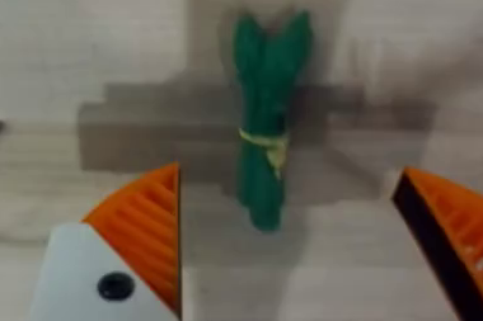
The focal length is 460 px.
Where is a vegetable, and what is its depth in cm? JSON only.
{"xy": [268, 113], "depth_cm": 20.8}
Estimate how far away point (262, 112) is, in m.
0.208
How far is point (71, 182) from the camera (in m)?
0.237
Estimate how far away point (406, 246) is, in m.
0.268
